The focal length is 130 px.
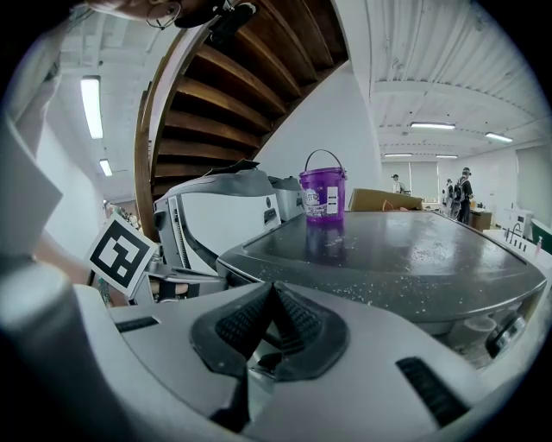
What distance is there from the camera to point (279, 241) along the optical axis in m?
0.273

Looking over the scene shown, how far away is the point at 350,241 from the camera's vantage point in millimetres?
220

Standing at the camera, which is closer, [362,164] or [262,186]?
[262,186]

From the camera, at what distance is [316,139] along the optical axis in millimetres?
1342

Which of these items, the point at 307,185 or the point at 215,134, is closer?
the point at 307,185

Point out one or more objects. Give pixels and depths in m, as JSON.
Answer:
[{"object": "purple bucket", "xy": [321, 198], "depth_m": 0.390}]

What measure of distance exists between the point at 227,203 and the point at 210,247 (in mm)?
190

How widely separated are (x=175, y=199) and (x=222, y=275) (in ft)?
1.549

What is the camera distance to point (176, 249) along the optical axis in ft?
1.767

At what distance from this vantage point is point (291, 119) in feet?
4.500

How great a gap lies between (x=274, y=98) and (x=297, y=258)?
1629 millimetres

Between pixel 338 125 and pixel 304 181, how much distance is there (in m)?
1.331

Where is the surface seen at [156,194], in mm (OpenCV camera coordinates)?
(-1378, -271, 1159)

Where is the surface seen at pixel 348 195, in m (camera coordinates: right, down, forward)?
(0.821, -0.266, 1.392)

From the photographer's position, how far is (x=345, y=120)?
1145 mm

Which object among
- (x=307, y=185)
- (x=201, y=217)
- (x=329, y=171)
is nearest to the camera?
(x=329, y=171)

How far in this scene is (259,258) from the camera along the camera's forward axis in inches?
8.17

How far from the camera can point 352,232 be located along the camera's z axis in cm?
26.2
